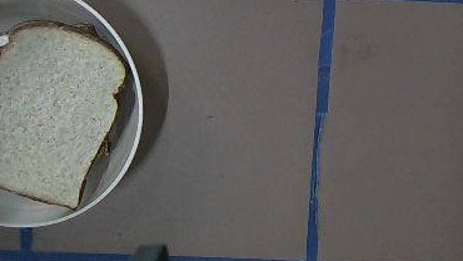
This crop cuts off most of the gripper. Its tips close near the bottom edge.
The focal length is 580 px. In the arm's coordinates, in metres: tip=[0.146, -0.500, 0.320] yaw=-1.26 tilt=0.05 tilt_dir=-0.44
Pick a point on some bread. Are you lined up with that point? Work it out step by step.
Bread: at (36, 117)
Spot straight below the gripper: (302, 85)
Offset right in the picture ≈ -0.204 m
Offset up in the picture ≈ -0.013 m
Picture right, in the arm's axes = (cos(yaw), sin(yaw)) = (cos(-1.26), sin(-1.26)) = (0.306, -0.952)
Picture up, in the arm's axes = (-sin(yaw), cos(yaw)) = (0.952, 0.306)
Move = offset right · picture right + offset up · picture up = -0.204 · (0.306, -0.952) + (-0.013) · (0.952, 0.306) = (-0.075, 0.190) m
Target = tip + move = (0.146, -0.500) + (-0.075, 0.190) = (0.071, -0.310) m
Distance to move = √((-0.075)² + 0.190²) = 0.204 m
Lined up (within 0.02 m)? 0.204 ≥ 0.02, so no
